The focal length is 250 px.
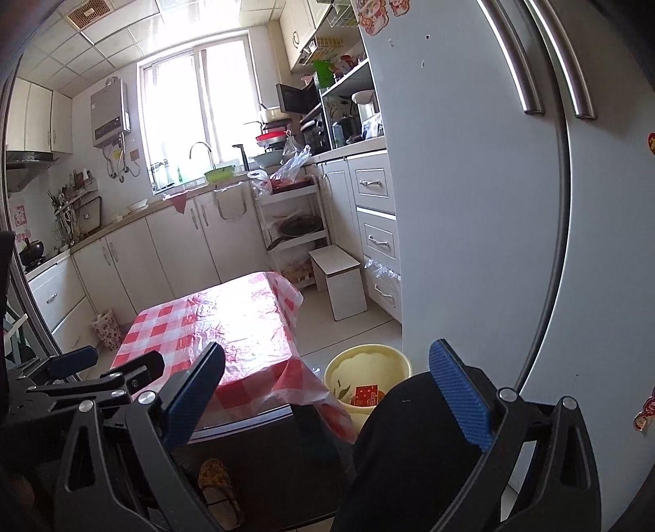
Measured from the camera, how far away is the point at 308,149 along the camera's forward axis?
54.42 inches

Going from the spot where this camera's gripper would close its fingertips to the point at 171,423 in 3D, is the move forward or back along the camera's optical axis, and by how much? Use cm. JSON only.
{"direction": "back", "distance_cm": 7.3}

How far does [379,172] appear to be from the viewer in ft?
2.544

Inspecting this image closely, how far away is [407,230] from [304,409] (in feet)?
1.473

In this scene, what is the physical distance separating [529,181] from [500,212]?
7.3cm

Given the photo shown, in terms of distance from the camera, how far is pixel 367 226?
99.7 centimetres

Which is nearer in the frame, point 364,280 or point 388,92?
point 388,92

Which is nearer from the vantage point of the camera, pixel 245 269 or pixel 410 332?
pixel 410 332

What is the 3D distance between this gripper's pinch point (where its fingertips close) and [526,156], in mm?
324

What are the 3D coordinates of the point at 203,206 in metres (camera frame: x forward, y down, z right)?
(1.428, -0.435, -0.789)

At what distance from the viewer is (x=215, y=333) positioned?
42.8 centimetres

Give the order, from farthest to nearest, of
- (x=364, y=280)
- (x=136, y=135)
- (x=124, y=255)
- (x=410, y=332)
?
(x=136, y=135)
(x=124, y=255)
(x=364, y=280)
(x=410, y=332)

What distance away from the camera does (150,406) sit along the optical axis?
0.054 m

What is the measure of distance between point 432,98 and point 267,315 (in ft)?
1.615

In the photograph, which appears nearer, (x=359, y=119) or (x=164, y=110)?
(x=359, y=119)

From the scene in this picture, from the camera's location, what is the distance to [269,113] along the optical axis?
1643 millimetres

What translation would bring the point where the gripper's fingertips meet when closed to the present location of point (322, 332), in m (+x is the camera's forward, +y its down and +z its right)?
(0.976, 0.217, -0.023)

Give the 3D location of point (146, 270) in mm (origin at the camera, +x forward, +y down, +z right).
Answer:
(1408, -32, -1238)

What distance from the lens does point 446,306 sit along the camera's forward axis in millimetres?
478

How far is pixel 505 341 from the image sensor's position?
33.6 centimetres

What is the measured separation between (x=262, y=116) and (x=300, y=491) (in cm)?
222.9

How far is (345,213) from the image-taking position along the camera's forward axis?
3.822 ft

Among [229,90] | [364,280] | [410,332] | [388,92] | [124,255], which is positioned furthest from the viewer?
[229,90]

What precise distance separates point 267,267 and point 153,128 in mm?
1664

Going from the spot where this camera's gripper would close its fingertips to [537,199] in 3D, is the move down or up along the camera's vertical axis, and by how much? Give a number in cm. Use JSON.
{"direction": "up", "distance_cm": 13.3}

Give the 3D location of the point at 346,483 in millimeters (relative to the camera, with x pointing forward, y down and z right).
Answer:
(478, 529, 48)

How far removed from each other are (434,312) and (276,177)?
1.209 meters
